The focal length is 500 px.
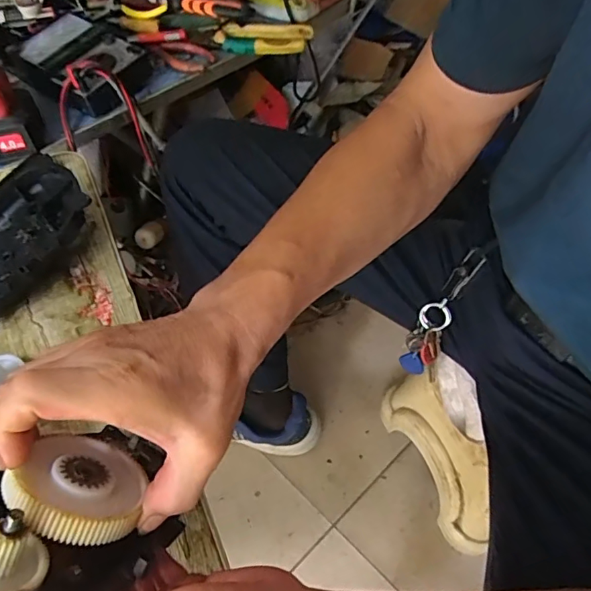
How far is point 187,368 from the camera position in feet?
0.87

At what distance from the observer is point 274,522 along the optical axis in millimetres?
782

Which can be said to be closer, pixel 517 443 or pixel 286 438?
pixel 517 443

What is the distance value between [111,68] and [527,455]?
660 mm

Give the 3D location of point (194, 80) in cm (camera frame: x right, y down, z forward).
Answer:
(-14.4, -30.3, 72.6)

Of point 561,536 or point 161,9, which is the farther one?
point 161,9

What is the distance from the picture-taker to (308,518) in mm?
786

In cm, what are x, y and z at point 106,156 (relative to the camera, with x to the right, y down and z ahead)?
(-35.2, -25.6, 92.9)

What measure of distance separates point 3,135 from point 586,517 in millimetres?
709

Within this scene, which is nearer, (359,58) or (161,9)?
(161,9)

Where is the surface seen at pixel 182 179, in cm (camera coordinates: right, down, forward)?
(-12.6, -12.6, 55.3)

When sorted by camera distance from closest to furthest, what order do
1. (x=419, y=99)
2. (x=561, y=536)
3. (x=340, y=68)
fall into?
(x=419, y=99)
(x=561, y=536)
(x=340, y=68)

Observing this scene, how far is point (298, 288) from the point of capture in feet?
1.06

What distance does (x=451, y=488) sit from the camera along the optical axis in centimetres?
70.5

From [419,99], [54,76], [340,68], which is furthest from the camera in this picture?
[340,68]

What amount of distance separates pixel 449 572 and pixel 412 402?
26.4 centimetres

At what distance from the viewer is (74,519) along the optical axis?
236 mm

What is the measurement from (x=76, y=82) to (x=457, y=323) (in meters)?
0.54

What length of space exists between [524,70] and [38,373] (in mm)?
343

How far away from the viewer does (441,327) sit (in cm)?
53.7

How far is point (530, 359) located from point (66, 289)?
0.45 metres

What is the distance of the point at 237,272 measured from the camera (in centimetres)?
33.1

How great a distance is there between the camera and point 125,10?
757 millimetres
